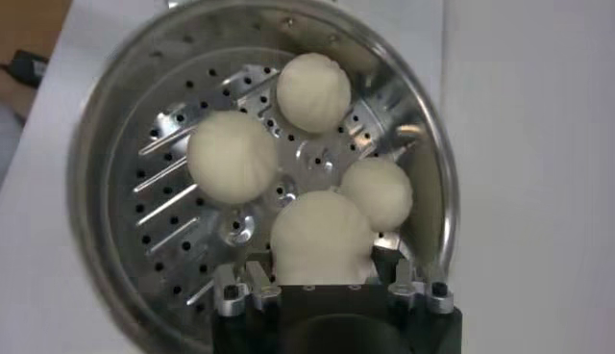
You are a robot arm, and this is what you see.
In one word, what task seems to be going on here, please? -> Grasping
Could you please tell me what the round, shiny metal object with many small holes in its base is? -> A steamer basket
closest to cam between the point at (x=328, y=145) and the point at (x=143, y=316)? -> The point at (x=143, y=316)
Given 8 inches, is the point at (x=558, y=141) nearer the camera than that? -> Nope
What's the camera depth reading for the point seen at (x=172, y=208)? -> 10.2 inches
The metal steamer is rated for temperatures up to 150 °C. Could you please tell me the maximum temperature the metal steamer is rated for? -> 150 °C
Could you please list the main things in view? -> Buns, metal steamer, gripper, table
